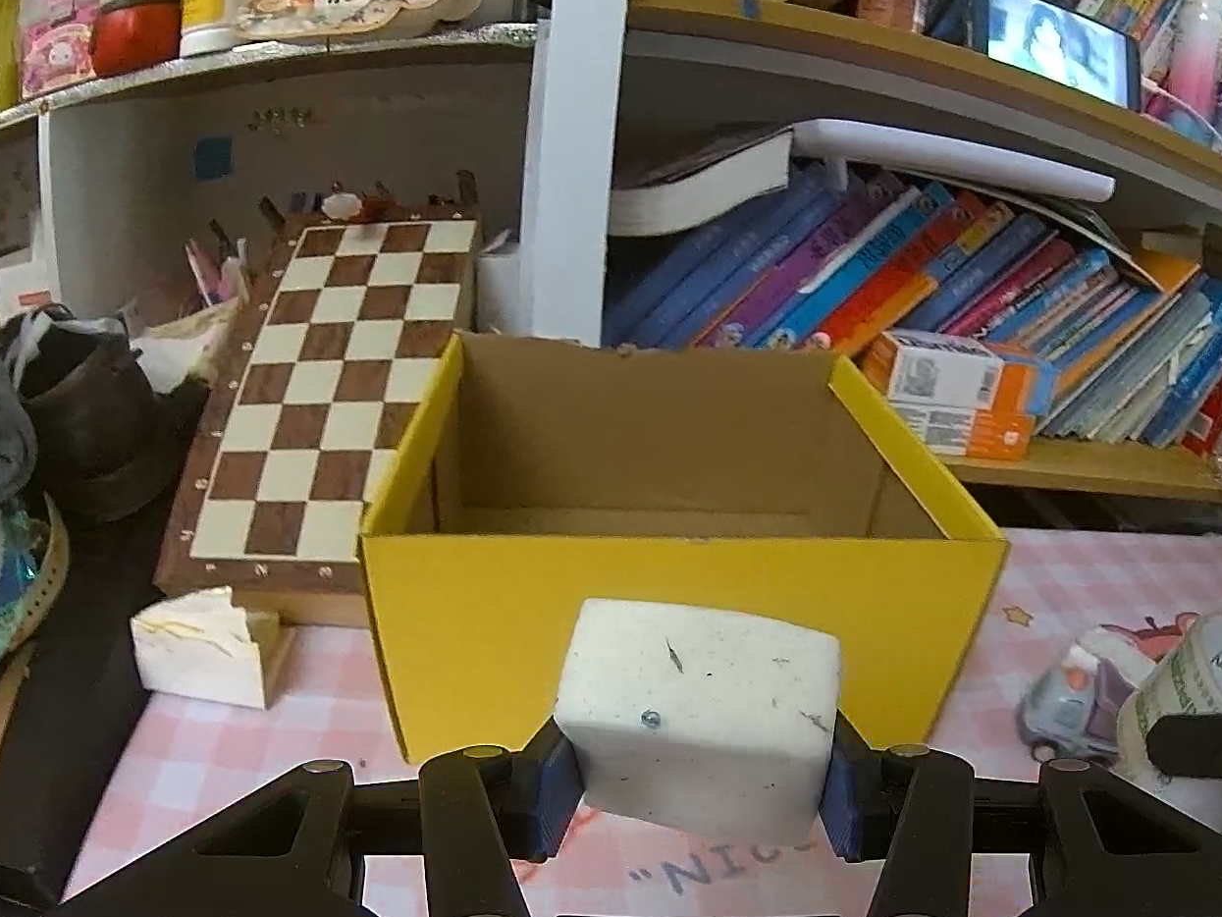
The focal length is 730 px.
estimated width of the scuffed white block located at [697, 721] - 49 millimetres
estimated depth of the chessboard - 373 millimetres
